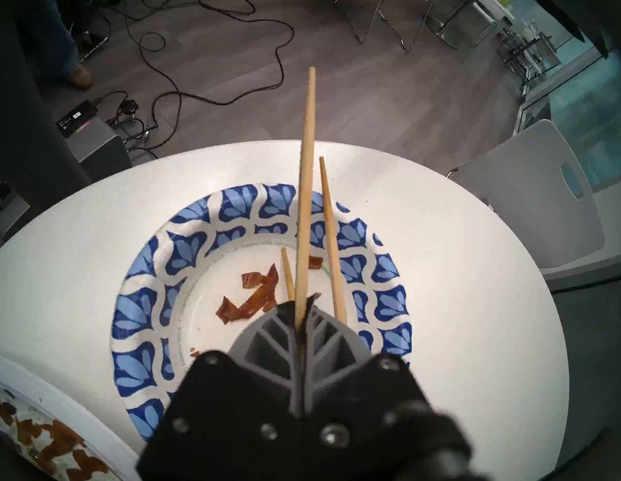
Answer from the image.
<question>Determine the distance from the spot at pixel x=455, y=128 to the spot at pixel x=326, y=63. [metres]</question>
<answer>My estimate is 1.117 metres.</answer>
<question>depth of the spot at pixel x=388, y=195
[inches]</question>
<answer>Roughly 10.2 inches.</answer>
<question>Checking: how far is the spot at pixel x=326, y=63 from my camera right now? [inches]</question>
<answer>Approximately 57.3 inches.</answer>
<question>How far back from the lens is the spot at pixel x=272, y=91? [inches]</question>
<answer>About 48.3 inches from the camera.</answer>
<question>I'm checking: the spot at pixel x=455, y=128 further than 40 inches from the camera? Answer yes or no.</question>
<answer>Yes</answer>
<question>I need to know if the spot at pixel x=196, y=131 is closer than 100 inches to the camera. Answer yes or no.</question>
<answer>Yes</answer>
